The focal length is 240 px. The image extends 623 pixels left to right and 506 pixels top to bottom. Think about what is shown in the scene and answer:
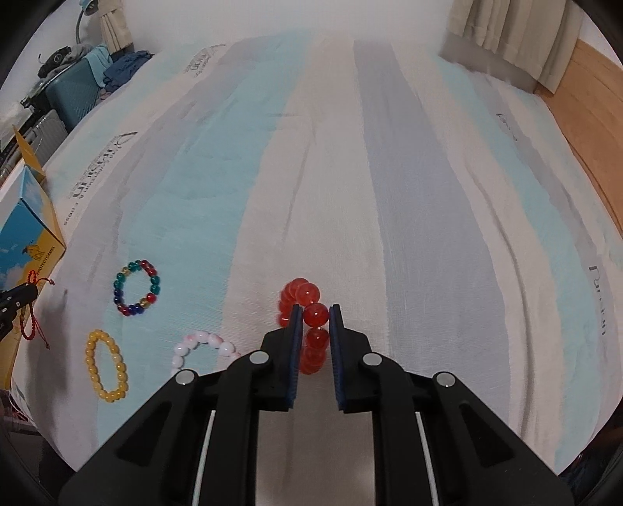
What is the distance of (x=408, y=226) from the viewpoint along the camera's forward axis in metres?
0.254

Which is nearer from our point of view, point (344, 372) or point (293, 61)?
point (344, 372)

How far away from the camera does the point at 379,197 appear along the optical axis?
27.5 cm

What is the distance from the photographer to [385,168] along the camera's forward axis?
1.008 ft

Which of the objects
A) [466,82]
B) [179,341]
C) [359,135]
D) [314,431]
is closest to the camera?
[314,431]

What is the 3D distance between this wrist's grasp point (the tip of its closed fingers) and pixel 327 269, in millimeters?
94

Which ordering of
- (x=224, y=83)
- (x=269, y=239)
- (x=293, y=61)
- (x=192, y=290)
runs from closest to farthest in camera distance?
(x=192, y=290), (x=269, y=239), (x=224, y=83), (x=293, y=61)

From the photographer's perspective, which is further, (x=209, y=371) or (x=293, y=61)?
(x=293, y=61)

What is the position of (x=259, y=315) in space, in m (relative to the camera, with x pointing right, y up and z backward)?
(-0.050, -0.052, -0.195)

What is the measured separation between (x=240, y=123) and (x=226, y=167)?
124 mm

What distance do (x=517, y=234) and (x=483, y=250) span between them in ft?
0.319

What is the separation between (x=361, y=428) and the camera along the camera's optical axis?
0.498 feet

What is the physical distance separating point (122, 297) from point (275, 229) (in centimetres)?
18.6

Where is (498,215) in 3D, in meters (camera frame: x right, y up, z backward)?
(0.265, 0.056, -0.277)

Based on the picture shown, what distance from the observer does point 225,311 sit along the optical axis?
19.5 centimetres

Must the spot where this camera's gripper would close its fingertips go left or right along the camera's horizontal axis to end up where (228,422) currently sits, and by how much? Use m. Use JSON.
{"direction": "left", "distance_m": 0.023}

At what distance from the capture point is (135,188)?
27.0 centimetres

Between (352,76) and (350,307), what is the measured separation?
58.5 cm

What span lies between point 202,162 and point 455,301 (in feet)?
1.192

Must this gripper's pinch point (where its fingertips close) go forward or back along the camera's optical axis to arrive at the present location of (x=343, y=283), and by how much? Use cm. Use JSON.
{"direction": "forward", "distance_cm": 8.5}

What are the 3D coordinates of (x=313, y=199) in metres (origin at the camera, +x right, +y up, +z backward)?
(-0.005, 0.061, -0.266)

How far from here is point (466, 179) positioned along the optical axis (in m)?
0.314

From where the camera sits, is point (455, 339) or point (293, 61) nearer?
point (455, 339)

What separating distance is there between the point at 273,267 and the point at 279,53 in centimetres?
74.2

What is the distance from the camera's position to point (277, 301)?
0.202 meters

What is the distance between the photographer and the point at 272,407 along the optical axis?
6.1 cm

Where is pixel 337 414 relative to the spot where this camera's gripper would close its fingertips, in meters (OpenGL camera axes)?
(0.014, -0.090, -0.028)
